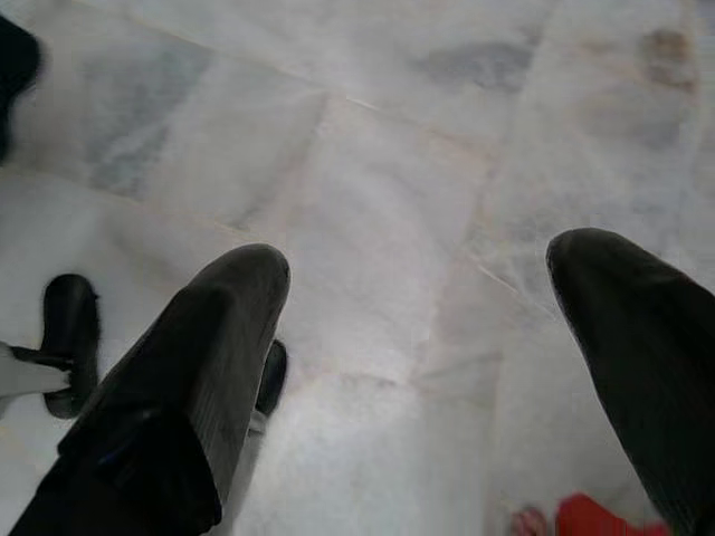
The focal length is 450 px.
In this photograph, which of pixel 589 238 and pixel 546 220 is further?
pixel 546 220

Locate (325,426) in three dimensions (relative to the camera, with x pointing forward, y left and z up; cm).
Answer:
(65.1, 4.8, -23.8)

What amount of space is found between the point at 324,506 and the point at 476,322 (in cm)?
34.7

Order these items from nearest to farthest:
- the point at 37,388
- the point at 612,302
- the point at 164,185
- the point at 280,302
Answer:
the point at 612,302
the point at 280,302
the point at 37,388
the point at 164,185

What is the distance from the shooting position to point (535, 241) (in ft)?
2.355

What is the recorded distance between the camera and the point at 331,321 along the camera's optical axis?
2.173 feet

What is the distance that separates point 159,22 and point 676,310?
2.488 feet

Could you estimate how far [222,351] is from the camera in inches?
2.57

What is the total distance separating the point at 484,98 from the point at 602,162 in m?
0.233

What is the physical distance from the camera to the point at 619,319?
7.6 cm

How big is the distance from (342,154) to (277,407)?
0.380 metres

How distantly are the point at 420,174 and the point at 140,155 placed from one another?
40.9 cm

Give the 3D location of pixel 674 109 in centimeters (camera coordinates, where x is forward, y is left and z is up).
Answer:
(81.0, -56.4, 27.1)

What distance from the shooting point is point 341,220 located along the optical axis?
676mm

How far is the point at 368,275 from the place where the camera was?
67.7cm

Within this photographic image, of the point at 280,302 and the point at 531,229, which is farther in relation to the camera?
the point at 531,229

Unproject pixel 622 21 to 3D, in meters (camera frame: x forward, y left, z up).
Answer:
(0.799, -0.465, 0.422)

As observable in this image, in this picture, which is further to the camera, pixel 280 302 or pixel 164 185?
pixel 164 185

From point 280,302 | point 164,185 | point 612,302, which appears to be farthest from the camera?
point 164,185

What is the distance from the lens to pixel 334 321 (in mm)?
663

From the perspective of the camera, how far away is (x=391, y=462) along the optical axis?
2.148 ft

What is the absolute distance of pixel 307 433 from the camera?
2.128 ft

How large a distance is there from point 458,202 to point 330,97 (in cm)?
25.2
